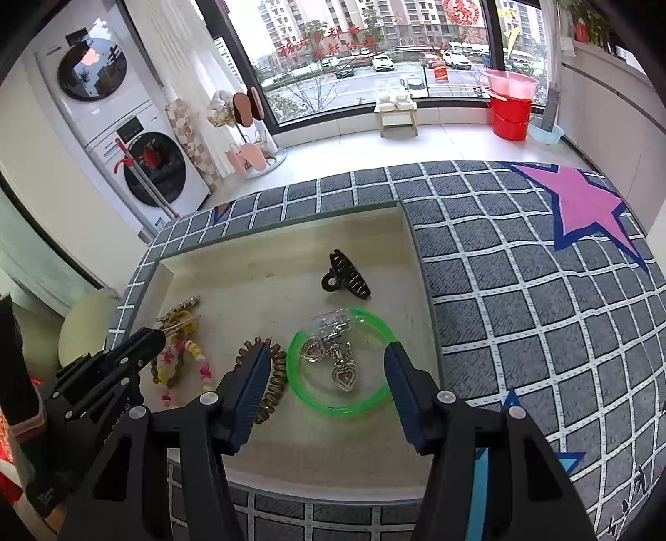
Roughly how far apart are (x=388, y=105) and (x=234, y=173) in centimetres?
122.2

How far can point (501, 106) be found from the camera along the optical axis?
0.985 metres

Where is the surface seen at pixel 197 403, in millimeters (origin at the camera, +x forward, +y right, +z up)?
(71, -43, -40)

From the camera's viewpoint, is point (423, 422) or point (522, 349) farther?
point (522, 349)

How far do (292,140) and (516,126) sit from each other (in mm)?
1598

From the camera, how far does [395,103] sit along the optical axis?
1.262 meters

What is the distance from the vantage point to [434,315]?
138 mm

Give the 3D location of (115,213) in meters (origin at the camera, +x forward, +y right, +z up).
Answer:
(0.747, -0.851, 0.287)

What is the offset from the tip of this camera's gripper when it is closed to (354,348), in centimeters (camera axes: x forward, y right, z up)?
(4.3, 1.9, -0.8)

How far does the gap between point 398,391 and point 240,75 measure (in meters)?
2.023

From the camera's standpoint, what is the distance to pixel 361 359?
167mm

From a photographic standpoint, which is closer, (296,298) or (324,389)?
(324,389)

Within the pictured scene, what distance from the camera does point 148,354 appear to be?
157 millimetres

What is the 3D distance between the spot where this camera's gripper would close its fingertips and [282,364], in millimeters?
55

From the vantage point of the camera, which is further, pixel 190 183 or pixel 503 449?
pixel 190 183

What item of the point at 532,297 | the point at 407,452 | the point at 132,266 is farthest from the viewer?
the point at 132,266

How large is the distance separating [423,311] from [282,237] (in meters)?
0.141

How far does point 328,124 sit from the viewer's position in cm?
158.8

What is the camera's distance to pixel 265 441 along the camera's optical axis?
0.149 metres

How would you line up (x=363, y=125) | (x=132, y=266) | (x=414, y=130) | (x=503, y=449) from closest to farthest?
(x=503, y=449) < (x=132, y=266) < (x=414, y=130) < (x=363, y=125)

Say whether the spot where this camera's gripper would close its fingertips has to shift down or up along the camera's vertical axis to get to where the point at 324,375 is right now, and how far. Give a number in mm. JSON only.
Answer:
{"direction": "down", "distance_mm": 26}

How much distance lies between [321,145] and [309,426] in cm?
181.0

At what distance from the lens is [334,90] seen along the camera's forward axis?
56.46 inches

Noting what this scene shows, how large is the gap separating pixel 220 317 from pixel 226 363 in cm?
4.8

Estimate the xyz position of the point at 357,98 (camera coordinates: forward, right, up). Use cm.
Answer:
(146.3, 22.3, 131.7)

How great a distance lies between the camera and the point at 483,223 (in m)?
0.200

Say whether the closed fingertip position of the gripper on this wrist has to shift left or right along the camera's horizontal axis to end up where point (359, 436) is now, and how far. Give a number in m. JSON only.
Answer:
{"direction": "right", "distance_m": 0.019}
